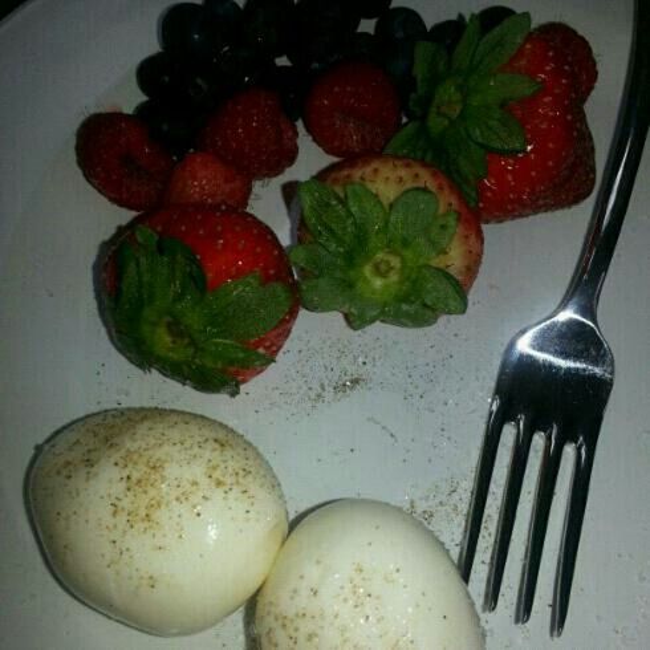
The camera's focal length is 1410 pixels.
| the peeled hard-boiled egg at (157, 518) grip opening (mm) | 43 |
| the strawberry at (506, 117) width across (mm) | 42 |
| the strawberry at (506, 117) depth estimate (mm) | 288 |
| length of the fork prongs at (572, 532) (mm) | 46 |
